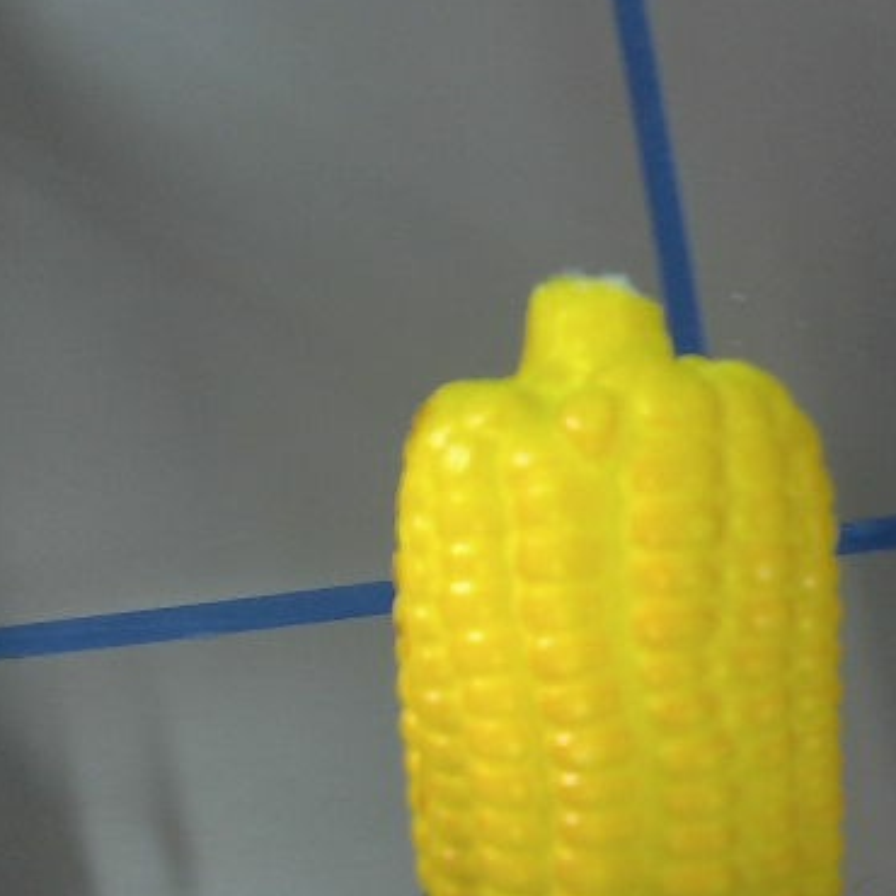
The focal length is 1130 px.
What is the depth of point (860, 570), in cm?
32.5
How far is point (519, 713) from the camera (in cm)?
11.4
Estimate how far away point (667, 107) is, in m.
0.333
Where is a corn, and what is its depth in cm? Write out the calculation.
Location: (616, 613)
Edges: (401, 697), (837, 691)
Apparent span = sqrt((837 - 401)^2 + (697 - 691)^2) = 436 px
Actual span: about 4.7 cm
Distance from the camera = focal length * actual span / apparent span = 1130 * 4.7 / 436 = 12.2 cm
